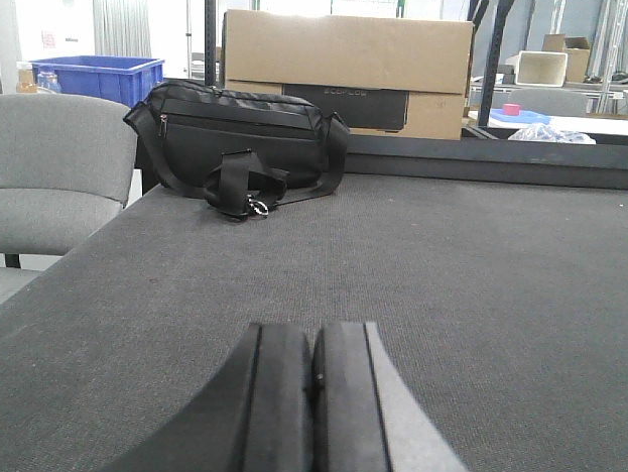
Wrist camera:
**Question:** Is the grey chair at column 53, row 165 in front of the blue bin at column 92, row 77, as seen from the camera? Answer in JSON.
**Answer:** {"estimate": true}

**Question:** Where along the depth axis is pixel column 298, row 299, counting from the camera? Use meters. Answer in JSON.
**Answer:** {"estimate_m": 0.477}

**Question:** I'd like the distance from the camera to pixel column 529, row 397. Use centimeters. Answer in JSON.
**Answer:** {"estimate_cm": 36.4}

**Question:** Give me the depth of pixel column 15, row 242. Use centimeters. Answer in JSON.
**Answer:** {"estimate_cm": 117.8}

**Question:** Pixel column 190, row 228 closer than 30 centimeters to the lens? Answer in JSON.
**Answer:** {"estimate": false}

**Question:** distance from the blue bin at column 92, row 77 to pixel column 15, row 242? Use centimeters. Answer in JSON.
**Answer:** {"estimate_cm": 51.2}

